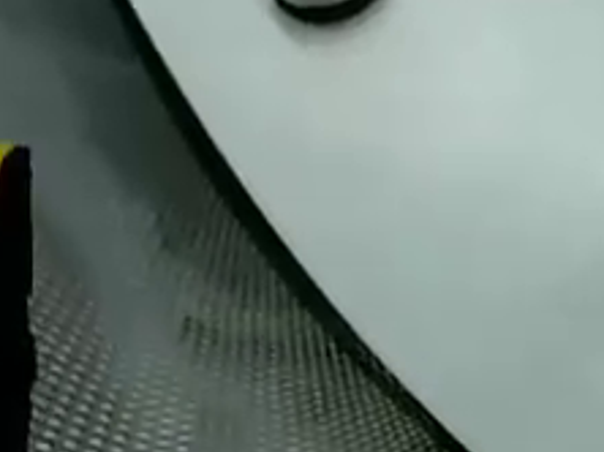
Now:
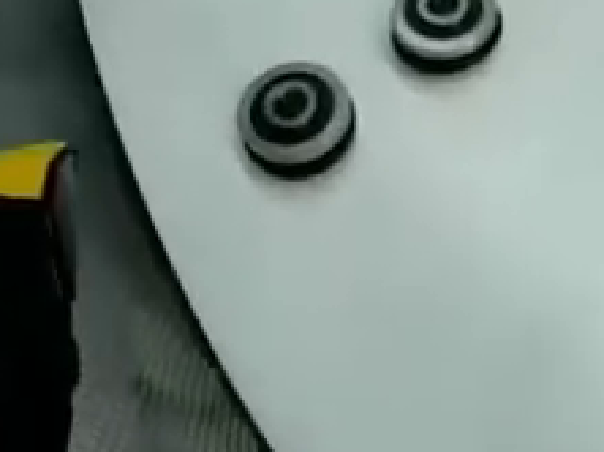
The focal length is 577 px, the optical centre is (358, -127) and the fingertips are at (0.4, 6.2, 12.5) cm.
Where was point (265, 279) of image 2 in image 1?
[314, 137]
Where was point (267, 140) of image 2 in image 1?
out of view
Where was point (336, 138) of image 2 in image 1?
out of view
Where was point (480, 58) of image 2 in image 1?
out of view
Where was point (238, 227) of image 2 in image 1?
[277, 86]
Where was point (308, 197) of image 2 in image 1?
[347, 41]
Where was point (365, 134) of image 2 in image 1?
out of view
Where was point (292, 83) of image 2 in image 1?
out of view
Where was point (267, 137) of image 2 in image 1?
out of view
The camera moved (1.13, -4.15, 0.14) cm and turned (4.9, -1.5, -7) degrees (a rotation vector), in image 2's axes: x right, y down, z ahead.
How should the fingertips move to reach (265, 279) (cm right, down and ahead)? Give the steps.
Same point in image 1: (314, 137)
Lens distortion: too large to triangulate
Estimated depth ≈ 15.3 cm
Right of the camera ≈ -3.0 cm
Down from the camera ≈ 13.2 cm
From the fingertips = (right, down, depth) - fingertips = (-3.0, 13.2, 15.3) - (0.4, 6.2, 12.5) = (-3.4, 7.0, 2.8) cm
Between the fingers? no
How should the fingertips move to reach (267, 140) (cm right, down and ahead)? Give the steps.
Same point in image 1: out of view, so can't triangulate
Estimated depth ≈ 18.2 cm
Right of the camera ≈ -3.1 cm
Down from the camera ≈ 9.2 cm
From the fingertips = (right, down, depth) - fingertips = (-3.1, 9.2, 18.2) - (0.4, 6.2, 12.5) = (-3.5, 3.0, 5.7) cm
Between the fingers? no
